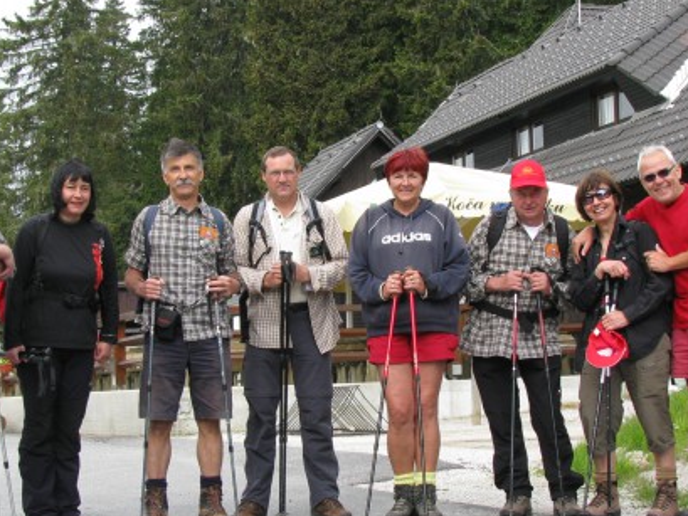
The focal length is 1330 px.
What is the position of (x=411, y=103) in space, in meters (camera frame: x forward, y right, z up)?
(43.96, 2.23, 5.12)

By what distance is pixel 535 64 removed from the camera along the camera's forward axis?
104ft

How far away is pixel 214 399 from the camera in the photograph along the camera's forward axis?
6990mm

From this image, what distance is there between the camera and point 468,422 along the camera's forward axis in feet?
47.4

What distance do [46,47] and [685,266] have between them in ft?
154

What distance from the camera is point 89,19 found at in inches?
2008

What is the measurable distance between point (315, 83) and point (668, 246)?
1525 inches

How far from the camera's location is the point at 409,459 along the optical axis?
22.8ft

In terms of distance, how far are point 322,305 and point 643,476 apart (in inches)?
87.7

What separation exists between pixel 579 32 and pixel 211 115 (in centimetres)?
2186

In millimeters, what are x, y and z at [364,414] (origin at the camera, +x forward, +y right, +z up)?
(14179, 216, -1670)

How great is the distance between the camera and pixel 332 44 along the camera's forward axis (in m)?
45.7

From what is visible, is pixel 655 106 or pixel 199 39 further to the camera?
pixel 199 39

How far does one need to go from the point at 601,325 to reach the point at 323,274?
148cm

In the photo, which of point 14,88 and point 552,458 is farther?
point 14,88

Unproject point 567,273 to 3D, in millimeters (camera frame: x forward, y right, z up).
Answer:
(7195, 1214, -82)

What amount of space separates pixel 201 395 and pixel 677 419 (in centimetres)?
379

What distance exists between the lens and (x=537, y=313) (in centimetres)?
706

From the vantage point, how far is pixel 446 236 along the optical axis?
23.3 feet

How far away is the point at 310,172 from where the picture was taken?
39628 mm

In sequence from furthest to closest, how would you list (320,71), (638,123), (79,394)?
(320,71), (638,123), (79,394)

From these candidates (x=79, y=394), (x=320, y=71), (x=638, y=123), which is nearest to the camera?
(x=79, y=394)

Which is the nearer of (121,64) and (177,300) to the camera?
(177,300)
